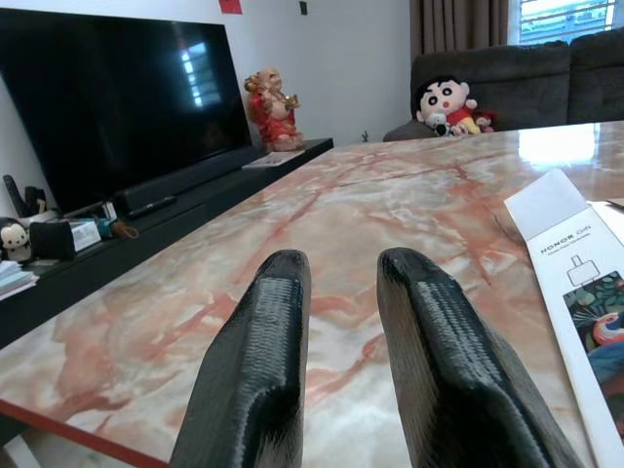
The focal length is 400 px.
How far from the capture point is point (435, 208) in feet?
1.642

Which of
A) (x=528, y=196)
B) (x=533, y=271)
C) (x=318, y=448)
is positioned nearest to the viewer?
(x=318, y=448)

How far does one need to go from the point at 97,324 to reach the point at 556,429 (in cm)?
40.6

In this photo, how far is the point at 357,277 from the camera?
369mm

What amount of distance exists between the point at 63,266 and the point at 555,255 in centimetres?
108.4

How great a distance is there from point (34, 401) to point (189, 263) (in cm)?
21.5

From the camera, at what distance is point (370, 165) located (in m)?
0.779

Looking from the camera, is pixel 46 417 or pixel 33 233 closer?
pixel 46 417

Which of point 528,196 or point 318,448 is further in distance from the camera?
point 528,196

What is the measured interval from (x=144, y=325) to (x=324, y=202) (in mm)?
330

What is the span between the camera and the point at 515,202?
0.399 meters

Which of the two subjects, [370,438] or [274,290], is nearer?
[274,290]

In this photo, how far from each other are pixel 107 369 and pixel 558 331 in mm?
319

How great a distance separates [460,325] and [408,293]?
0.013 meters

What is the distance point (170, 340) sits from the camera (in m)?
0.329

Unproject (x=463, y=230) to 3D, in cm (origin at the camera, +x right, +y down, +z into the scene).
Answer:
(16.0, -0.1, 42.6)

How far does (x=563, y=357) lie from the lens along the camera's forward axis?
0.230 metres

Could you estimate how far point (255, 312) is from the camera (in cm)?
6.7

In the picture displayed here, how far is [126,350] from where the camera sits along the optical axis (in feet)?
1.072

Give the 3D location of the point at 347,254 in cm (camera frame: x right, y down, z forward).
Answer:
(3.5, 2.4, 41.8)

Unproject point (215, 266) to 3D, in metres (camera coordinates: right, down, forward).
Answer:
(-0.113, 0.040, 0.456)

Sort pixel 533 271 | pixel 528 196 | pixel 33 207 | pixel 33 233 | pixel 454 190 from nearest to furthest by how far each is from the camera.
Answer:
1. pixel 533 271
2. pixel 528 196
3. pixel 454 190
4. pixel 33 233
5. pixel 33 207

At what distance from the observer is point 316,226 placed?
515 mm
